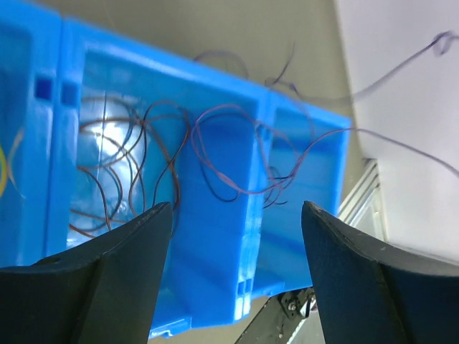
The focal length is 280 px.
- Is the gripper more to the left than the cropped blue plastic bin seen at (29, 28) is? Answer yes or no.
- No.
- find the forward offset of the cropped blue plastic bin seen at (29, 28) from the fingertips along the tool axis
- Around 47 millimeters forward.
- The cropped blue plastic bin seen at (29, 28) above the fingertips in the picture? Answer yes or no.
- Yes.
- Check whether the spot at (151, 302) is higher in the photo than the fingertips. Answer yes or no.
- No.
